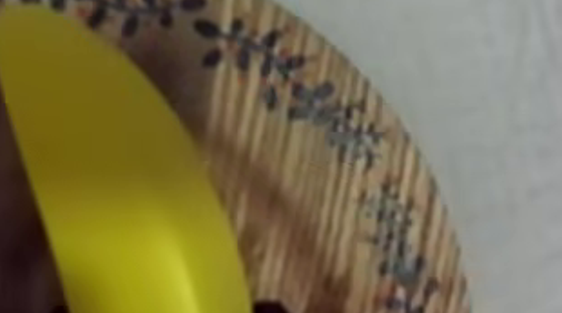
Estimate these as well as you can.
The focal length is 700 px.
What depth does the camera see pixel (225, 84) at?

251 mm.

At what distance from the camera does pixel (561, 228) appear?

294 mm.

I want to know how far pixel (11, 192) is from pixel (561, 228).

229 mm.

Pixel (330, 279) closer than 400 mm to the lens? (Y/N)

Y.

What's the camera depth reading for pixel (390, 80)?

273 mm.

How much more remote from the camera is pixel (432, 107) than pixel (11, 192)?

41 mm.

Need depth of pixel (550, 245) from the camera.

293 mm.

